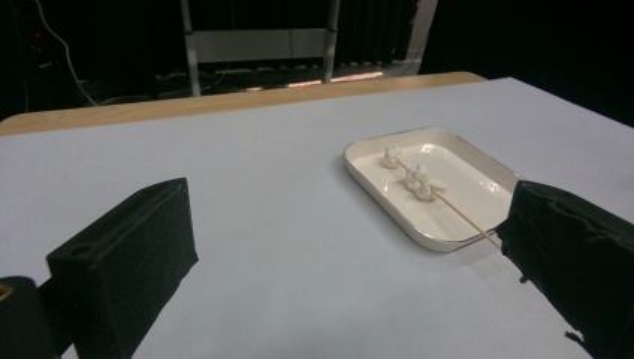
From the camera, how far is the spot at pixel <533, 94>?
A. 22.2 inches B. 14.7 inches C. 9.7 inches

A

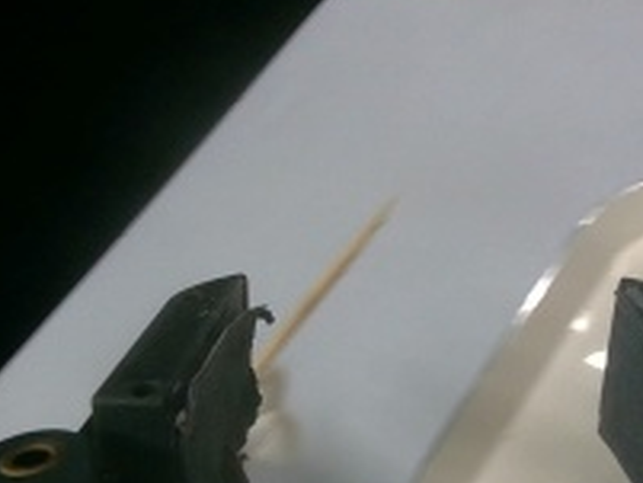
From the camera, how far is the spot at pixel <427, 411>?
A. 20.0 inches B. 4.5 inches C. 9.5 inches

C

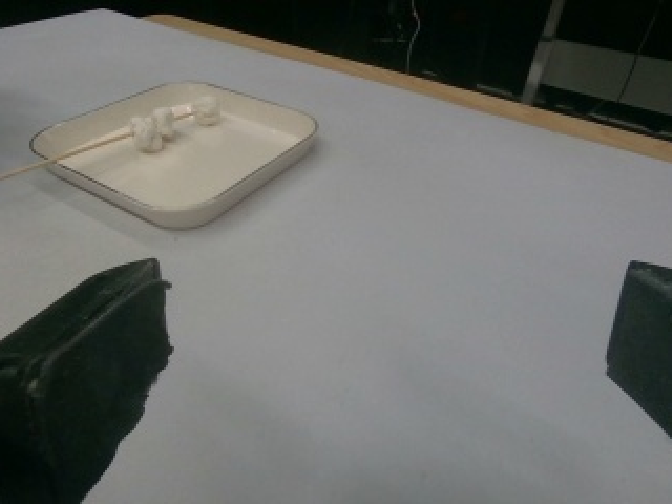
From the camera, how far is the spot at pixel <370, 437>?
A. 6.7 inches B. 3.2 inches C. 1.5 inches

A

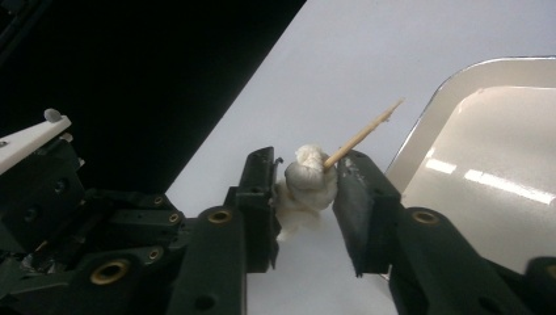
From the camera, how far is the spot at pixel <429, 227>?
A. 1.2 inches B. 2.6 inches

B

